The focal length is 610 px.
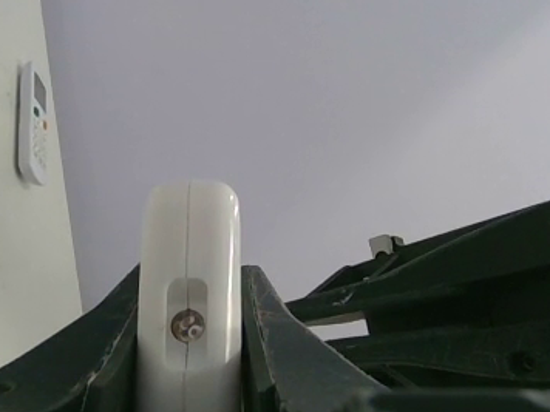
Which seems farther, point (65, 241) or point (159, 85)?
point (159, 85)

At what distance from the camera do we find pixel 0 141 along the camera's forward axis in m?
0.575

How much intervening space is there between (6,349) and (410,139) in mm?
596

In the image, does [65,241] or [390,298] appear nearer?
[390,298]

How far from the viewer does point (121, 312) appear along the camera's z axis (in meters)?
0.104

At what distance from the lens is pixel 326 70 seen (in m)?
0.857

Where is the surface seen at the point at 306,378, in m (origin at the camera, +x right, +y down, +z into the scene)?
(0.004, 0.022, 0.079)

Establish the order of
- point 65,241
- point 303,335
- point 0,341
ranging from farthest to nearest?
point 65,241
point 0,341
point 303,335

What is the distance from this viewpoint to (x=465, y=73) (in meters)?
0.882

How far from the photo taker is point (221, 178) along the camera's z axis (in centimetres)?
84.2

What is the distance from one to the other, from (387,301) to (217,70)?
67.6 centimetres

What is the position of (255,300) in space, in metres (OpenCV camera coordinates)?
(-0.004, 0.018, 0.114)

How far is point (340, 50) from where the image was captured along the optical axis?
0.858 metres

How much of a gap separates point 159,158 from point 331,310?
65.8 centimetres

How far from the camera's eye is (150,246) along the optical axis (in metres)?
0.097

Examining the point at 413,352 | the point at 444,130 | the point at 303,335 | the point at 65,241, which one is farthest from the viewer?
the point at 444,130

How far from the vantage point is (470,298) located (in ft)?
0.734

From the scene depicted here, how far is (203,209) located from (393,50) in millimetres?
818

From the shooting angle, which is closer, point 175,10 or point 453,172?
point 175,10

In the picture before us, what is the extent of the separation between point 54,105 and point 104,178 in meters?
0.120

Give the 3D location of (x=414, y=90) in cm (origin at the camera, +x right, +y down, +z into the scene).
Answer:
(19.5, -16.3, 87.3)

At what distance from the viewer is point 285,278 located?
85.6cm
